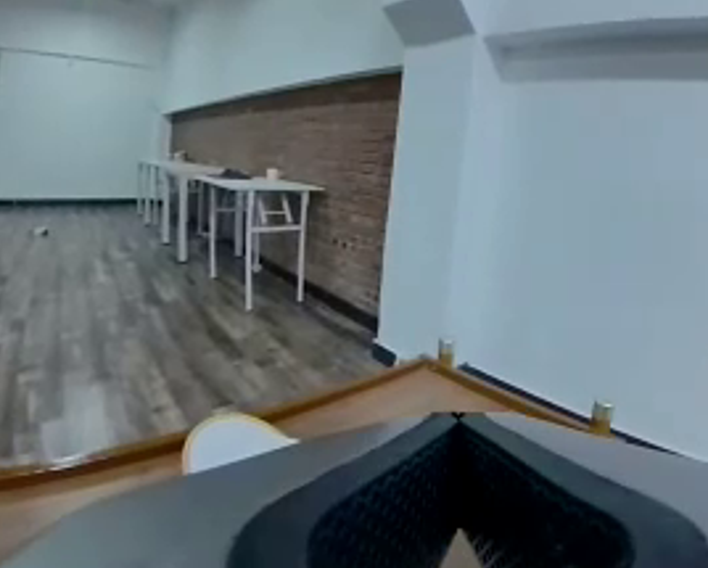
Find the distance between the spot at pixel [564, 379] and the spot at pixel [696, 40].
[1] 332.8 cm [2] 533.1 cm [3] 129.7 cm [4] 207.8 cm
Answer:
3
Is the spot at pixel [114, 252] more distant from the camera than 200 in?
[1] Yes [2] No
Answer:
2
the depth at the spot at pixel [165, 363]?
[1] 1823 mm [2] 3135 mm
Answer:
1
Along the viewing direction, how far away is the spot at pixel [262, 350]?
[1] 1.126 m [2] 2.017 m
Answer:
2
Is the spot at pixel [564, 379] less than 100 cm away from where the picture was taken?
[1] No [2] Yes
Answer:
1
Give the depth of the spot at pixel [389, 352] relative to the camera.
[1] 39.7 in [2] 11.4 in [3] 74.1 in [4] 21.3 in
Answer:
3
